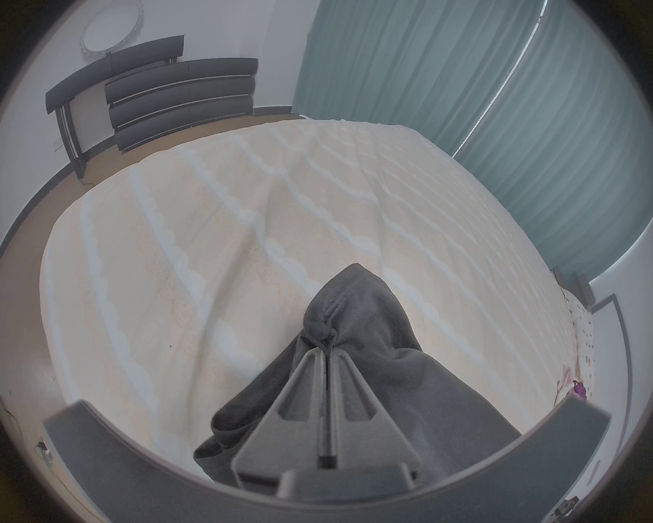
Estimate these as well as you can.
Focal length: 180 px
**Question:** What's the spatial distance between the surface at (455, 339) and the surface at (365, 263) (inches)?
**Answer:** 5.4 inches

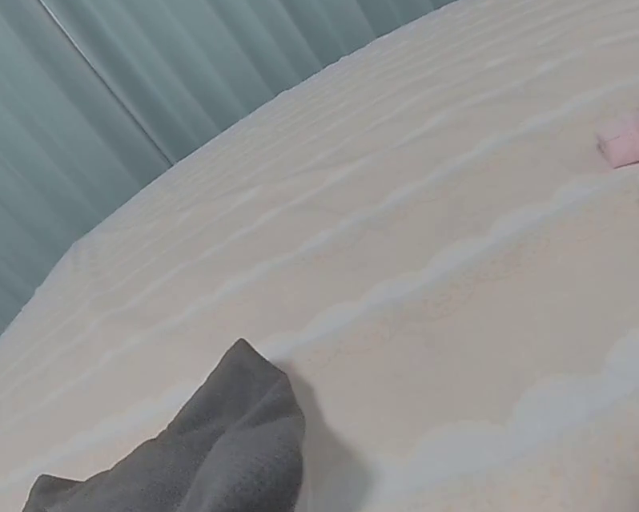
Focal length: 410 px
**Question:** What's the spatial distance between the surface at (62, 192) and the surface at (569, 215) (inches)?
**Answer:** 68.1 inches

